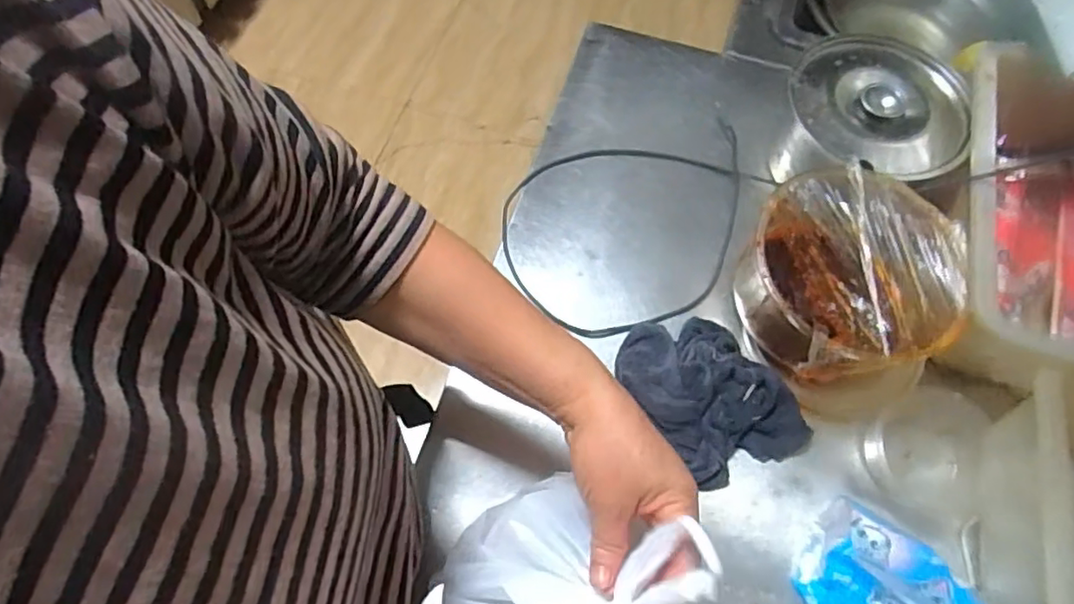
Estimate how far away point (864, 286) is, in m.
0.505
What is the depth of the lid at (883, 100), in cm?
59.5
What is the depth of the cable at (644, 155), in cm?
63.2
